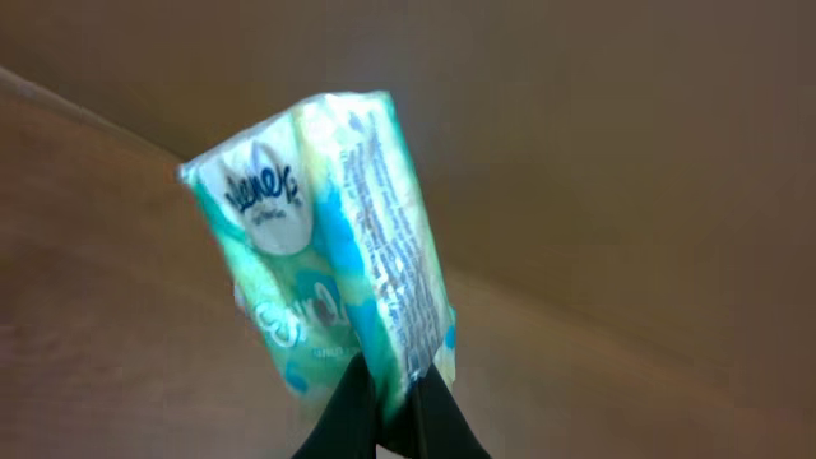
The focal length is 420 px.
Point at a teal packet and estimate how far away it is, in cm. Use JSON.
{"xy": [304, 186], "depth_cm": 7.3}
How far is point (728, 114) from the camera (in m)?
0.289
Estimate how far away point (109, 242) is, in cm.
47.0
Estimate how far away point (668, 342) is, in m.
0.511
